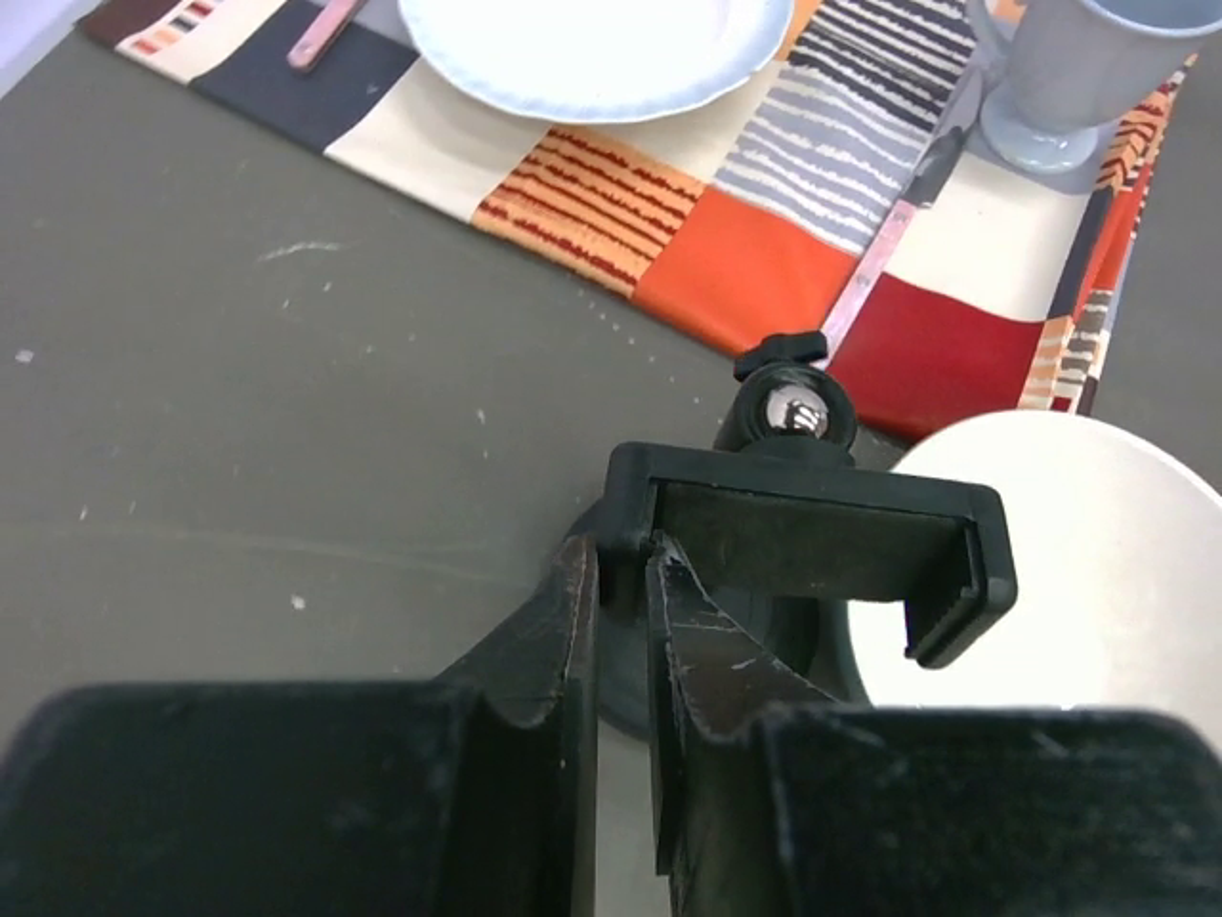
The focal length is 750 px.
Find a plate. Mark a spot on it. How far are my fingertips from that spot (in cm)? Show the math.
Where the fingertips would meet: at (625, 556), depth ≈ 14.9 cm
Plate: at (569, 62), depth ≈ 40.4 cm
Forward = object depth − fingertip depth = 40.4 − 14.9 = 25.5 cm
Right of the fingertips ≈ -2.9 cm
Down from the fingertips ≈ -23.6 cm
Straight-line distance = √(forward² + right² + down²) = √(25.5² + (-2.9)² + (-23.6)²) = 34.9 cm
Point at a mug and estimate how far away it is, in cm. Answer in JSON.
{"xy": [1079, 62], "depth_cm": 34.7}
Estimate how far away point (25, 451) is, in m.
0.335
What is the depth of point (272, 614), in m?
0.314
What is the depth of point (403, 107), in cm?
40.9
